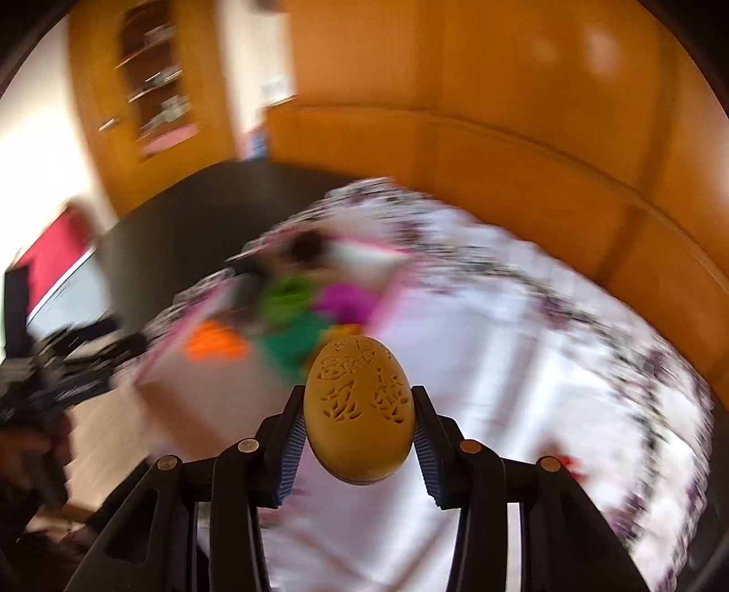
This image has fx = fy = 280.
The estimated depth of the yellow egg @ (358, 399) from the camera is 10 centimetres.
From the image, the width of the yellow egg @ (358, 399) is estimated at 4 centimetres.
